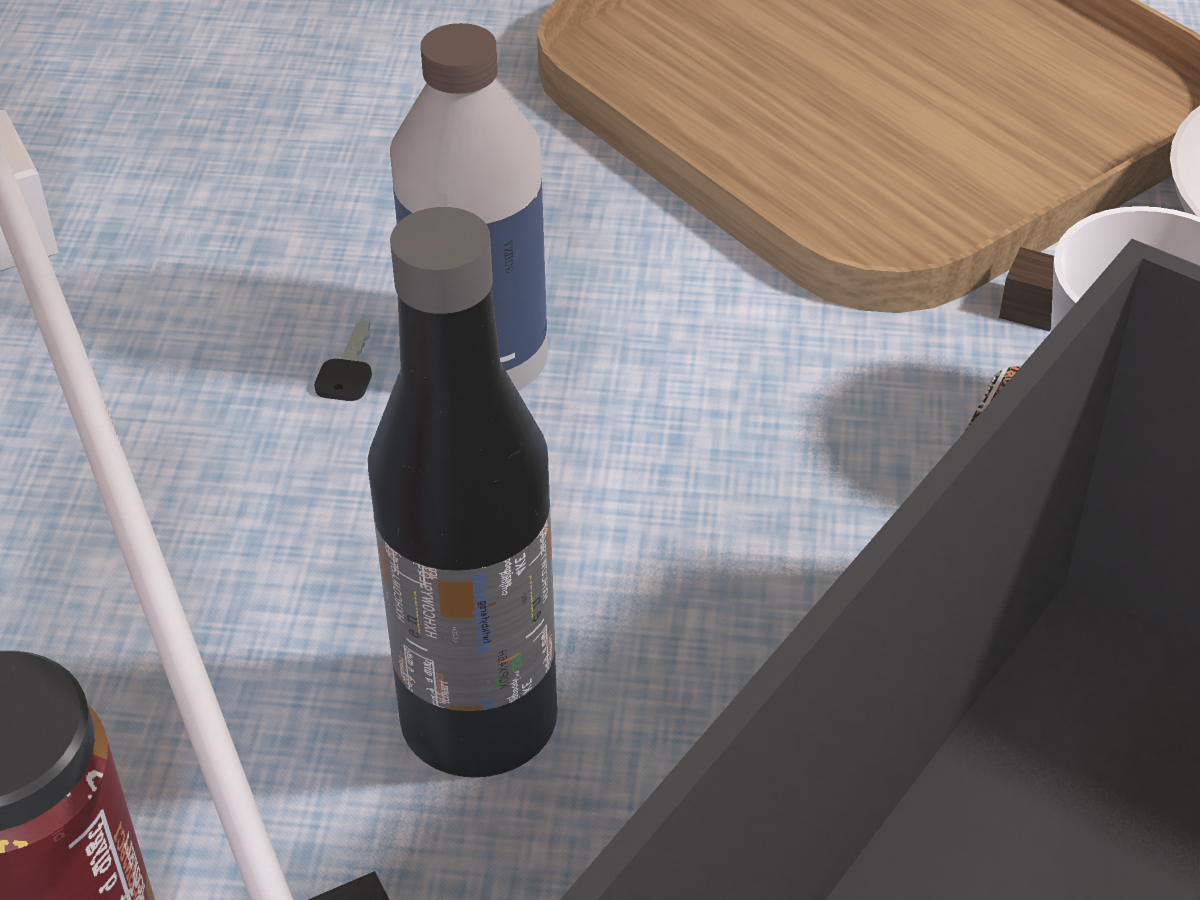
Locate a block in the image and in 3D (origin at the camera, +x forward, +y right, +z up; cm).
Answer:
(1029, 290), at (90.7, 19.4, 7.2)

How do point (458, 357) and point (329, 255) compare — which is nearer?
point (458, 357)

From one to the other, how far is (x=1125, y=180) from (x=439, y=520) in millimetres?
472

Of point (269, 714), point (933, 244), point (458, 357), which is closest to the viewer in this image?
point (458, 357)

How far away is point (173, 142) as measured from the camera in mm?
1025

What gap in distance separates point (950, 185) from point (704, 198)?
12.4 centimetres

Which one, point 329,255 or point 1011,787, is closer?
point 1011,787

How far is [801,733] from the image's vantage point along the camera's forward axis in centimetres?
59.4

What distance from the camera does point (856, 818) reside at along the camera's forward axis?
68.9 cm

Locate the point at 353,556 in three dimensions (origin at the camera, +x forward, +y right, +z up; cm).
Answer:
(82.3, -10.1, -4.4)

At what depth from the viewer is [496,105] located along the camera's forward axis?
2.640 feet

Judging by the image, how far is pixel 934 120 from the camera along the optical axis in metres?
1.029

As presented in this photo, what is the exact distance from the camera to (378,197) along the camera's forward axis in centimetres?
99.2

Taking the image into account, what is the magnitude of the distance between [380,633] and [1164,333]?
0.319 meters

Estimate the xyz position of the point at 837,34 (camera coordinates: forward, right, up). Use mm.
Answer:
(1085, 128, 224)

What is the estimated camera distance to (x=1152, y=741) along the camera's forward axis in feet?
2.456

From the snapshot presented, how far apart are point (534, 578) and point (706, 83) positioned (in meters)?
0.444

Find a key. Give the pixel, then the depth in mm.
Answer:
(346, 370), 898 mm

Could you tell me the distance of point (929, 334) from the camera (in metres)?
0.917
